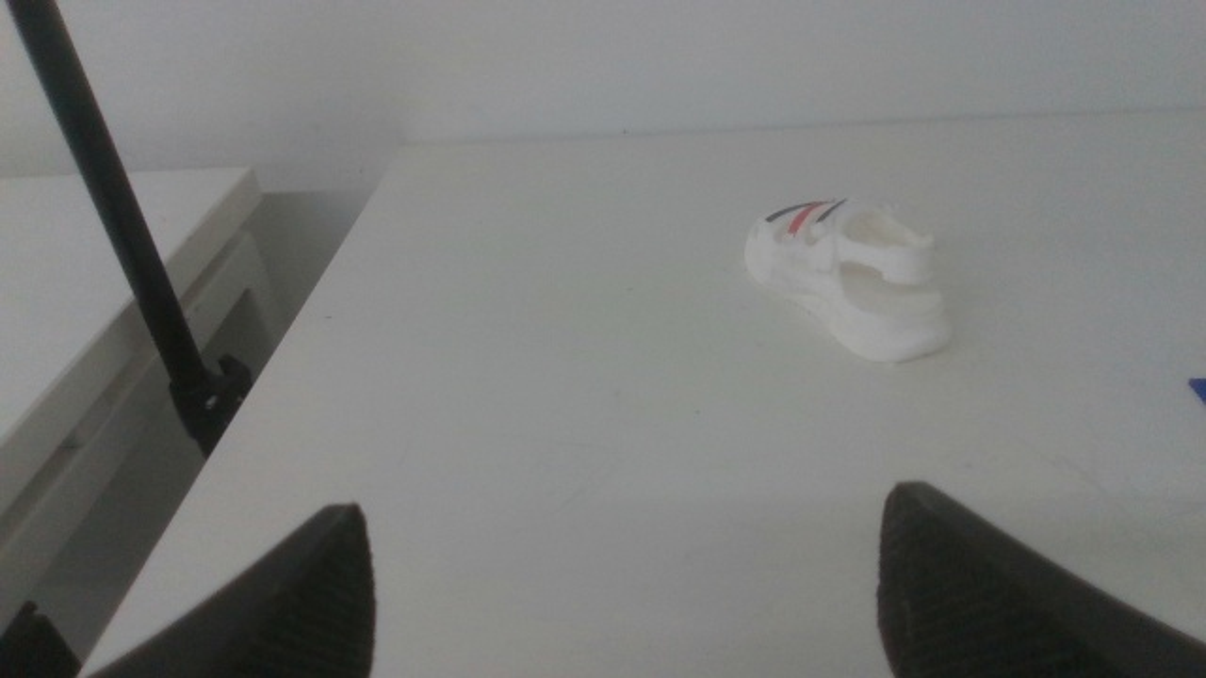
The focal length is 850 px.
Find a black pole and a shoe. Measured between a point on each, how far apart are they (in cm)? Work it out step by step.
Black pole: pixel (123, 226), depth ≈ 43.6 cm
Shoe: pixel (848, 281), depth ≈ 41.0 cm
Offset in the image plane ≈ 36.3 cm
Depth offset = 43.6 − 41.0 = 2.6 cm
Total distance = √(offset in the image plane² + depth offset²) = √(36.3² + 2.6²) = 36.4 cm
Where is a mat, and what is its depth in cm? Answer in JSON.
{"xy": [1197, 388], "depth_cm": 35.3}
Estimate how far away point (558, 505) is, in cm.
33.0
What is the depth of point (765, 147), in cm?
60.1
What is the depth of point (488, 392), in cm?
39.4
